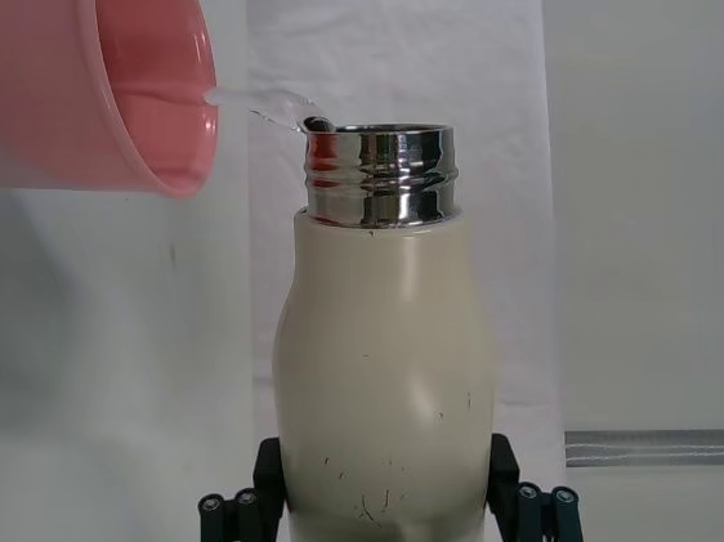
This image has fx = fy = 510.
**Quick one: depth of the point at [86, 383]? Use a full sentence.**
Relative to the camera, the point at [86, 383] sits at a depth of 22.2 cm.

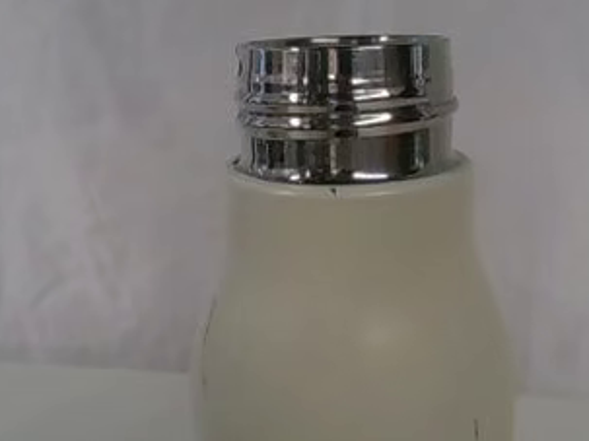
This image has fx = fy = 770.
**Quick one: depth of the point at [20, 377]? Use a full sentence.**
Relative to the camera, the point at [20, 377] sits at a depth of 52.3 cm.

